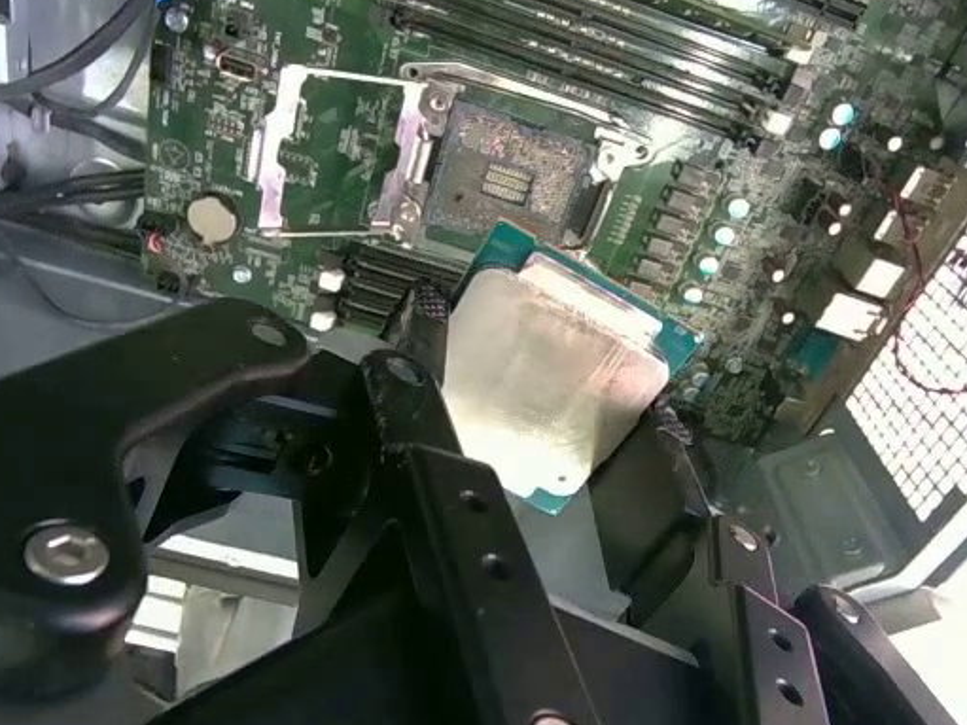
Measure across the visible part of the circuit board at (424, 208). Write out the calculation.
True size ≈ 30.4 cm
Edge pixels: (148, 208), (886, 208)
Size in pixels = 886 − 148 = 738 px
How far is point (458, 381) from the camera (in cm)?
14.4
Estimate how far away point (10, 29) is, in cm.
20.5
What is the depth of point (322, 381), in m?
0.109
